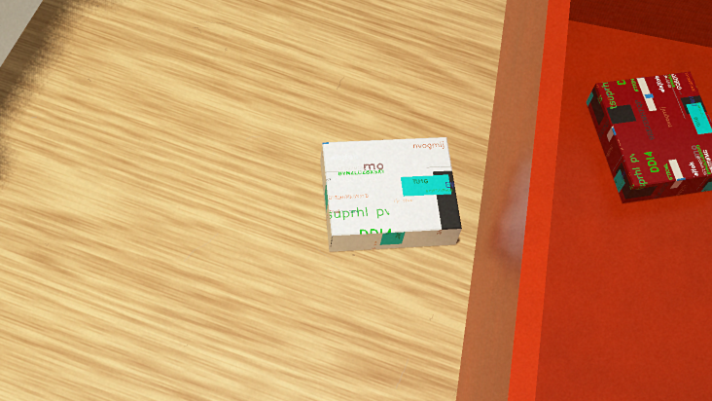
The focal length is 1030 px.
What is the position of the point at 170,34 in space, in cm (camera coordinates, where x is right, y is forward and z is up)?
(-13.2, 73.8, 11.8)

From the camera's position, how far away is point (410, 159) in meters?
0.677

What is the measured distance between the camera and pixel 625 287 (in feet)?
2.205

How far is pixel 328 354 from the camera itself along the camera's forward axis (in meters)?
0.636

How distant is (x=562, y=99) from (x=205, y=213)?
266mm

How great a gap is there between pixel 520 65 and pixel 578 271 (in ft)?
0.473

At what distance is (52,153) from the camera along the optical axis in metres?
0.685

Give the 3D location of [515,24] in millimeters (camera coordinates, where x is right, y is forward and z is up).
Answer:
(107, 695, 118)

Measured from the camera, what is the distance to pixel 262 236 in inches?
26.37

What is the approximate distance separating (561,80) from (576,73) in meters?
0.219

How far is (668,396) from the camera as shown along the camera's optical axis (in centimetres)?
64.0

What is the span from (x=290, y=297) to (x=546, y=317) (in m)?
0.163

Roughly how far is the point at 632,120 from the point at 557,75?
184mm

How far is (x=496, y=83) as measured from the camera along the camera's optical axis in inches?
29.12

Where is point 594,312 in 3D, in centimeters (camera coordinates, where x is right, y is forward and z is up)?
(15.3, 66.2, -7.2)

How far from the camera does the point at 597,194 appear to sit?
70.3 cm

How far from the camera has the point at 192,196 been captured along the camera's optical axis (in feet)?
2.228
